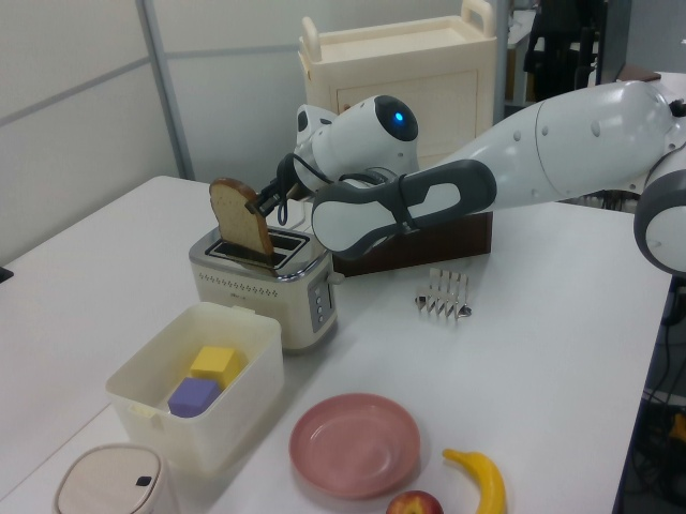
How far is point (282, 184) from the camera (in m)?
0.976
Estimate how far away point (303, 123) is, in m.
0.946
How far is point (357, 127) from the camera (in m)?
0.834
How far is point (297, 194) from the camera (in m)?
0.975
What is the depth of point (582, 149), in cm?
64.3
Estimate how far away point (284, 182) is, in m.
0.971
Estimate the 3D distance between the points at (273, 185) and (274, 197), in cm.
2.4
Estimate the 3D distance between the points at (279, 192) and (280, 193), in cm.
0.2
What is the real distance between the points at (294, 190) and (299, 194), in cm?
1.1
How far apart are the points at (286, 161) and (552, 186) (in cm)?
42.2
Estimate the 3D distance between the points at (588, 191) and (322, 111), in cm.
42.8
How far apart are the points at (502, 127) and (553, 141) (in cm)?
6.6
